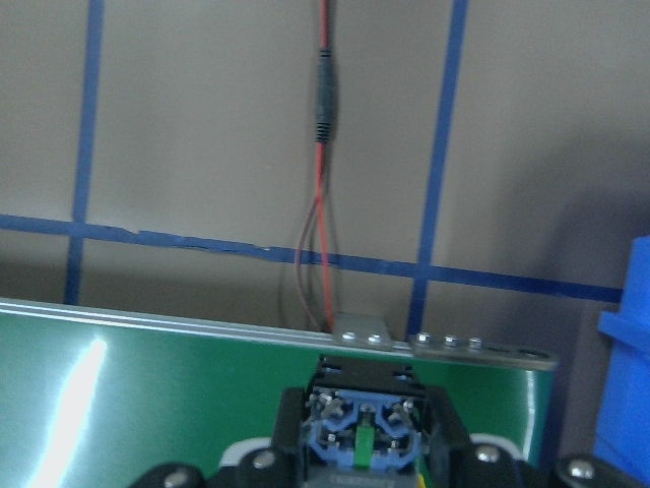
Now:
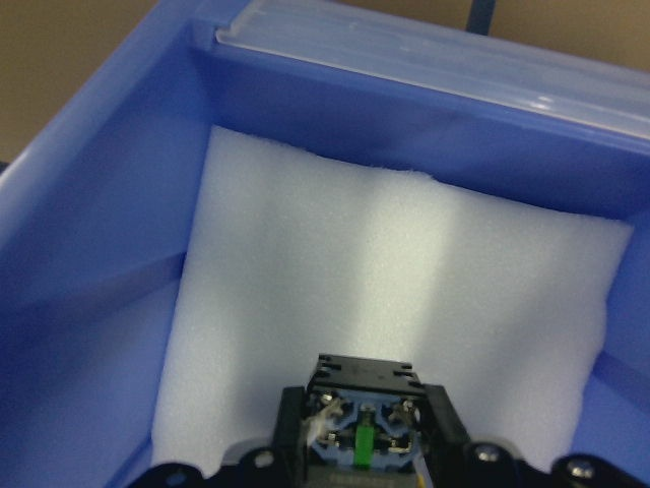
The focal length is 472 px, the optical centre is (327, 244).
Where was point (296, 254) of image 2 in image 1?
out of view
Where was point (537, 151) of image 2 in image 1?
out of view
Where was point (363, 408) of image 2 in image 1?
moved
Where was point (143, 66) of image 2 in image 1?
out of view
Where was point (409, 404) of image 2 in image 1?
moved
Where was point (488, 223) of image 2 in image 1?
out of view
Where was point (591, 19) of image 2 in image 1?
out of view
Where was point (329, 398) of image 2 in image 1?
moved
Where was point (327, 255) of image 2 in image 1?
out of view
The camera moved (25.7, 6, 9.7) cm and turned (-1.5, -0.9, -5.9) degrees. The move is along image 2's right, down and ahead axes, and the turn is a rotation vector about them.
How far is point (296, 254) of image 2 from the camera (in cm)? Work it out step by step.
Same point in image 1: out of view, so can't triangulate
Depth ≈ 19.5 cm
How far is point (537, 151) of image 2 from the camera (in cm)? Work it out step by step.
Same point in image 1: out of view, so can't triangulate
Depth ≈ 16.2 cm
